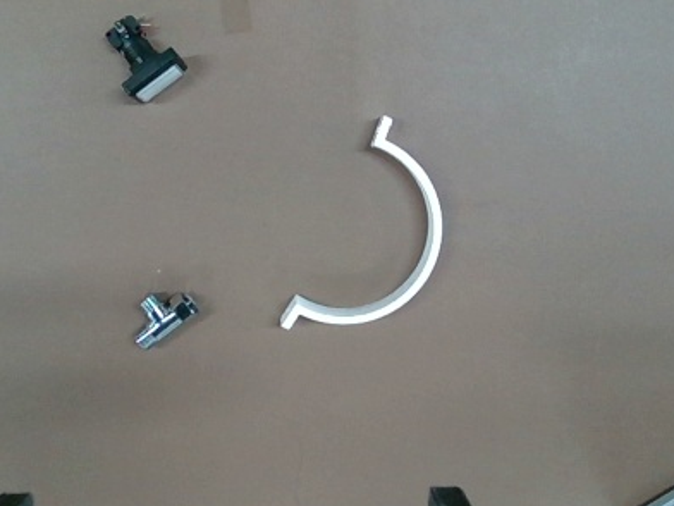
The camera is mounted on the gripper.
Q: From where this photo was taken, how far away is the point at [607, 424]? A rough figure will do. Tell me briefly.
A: Roughly 62cm from the viewpoint.
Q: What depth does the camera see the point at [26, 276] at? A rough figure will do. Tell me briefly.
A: Its depth is about 57cm.
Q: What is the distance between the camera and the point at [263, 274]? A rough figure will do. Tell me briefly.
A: I'd estimate 58cm.
